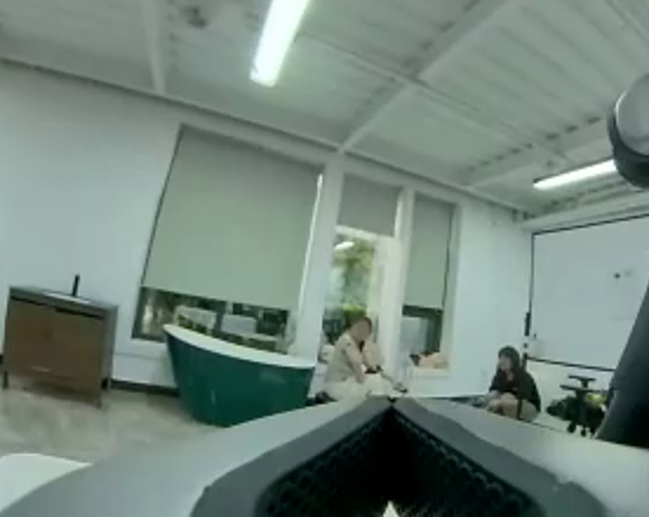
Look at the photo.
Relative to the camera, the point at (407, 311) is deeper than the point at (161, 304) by 2.6 feet.
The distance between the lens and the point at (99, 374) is 7.8 feet.
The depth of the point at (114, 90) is 9.9 feet.
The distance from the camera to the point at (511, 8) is 4.6 feet.
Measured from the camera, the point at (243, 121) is 11.2 feet away.
